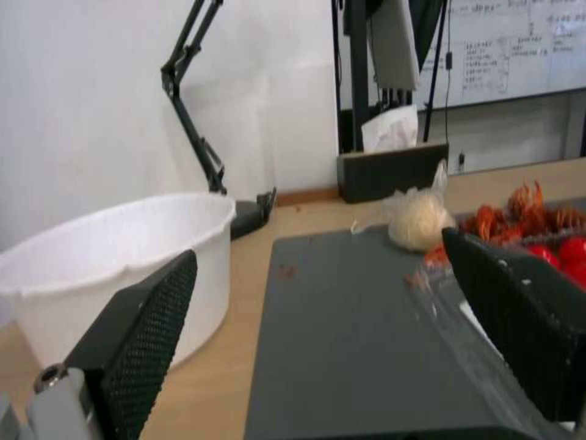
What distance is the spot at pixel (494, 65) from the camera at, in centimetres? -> ~238 centimetres
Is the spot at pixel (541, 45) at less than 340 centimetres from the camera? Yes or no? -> yes
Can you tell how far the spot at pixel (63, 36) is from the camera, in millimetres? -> ~660 millimetres
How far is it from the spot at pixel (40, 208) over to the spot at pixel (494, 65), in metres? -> ~2.95 metres
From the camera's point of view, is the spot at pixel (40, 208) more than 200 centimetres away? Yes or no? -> no
